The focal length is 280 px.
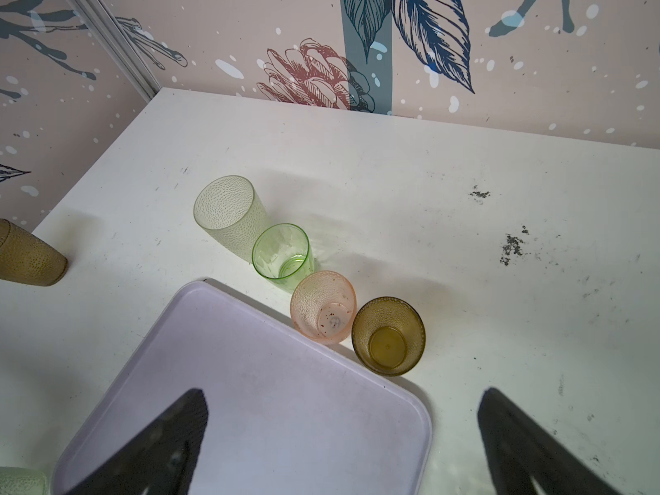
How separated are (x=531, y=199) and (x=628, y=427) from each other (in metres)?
0.27

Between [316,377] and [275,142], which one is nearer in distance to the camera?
[316,377]

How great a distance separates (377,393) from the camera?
324 mm

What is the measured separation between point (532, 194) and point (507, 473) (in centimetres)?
43.0

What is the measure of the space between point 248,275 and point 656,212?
1.890ft

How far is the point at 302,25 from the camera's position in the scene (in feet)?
1.59

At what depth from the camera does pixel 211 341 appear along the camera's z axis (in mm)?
391

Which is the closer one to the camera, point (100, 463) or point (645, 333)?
point (645, 333)

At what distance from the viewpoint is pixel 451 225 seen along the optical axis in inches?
15.87

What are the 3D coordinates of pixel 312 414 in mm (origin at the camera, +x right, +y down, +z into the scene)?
(-20, 182, 328)

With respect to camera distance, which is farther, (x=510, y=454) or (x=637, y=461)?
(x=637, y=461)

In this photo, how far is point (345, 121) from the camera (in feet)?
1.79

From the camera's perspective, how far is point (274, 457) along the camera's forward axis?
31.7 centimetres

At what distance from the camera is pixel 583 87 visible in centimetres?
38.9

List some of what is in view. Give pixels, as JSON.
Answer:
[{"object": "brown glass", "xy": [388, 336]}, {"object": "peach glass", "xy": [322, 306]}, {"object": "tall whitish glass", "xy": [229, 215]}, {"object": "bright green glass", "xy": [282, 253]}]

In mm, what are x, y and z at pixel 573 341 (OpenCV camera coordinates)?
(282, 102, 309)

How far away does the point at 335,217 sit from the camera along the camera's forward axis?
44.8cm

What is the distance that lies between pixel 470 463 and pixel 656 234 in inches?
14.36
